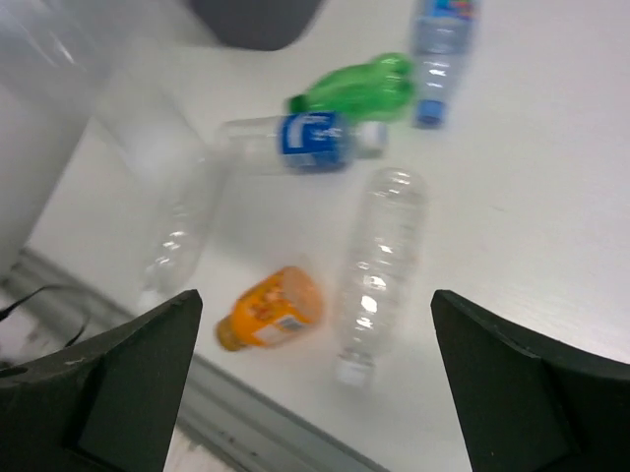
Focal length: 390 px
> Interpolating halfway from the blue-labelled bottle at pixel [443, 25] toward the orange bottle at pixel [283, 305], is the new point to the right or left of where you started?
left
> If the robot pushed the blue-labelled bottle at pixel [443, 25] sideways toward the orange bottle at pixel [283, 305], would it push to the left or right, as seen by the camera?
left
> Which of the green bottle at pixel [372, 90] or the orange bottle at pixel [283, 305] leaves more empty space between itself and the bottom of the image?
the green bottle
> Scanning the photo from top to bottom, do you reach the green bottle at pixel [372, 90] after the orange bottle at pixel [283, 305]?
no
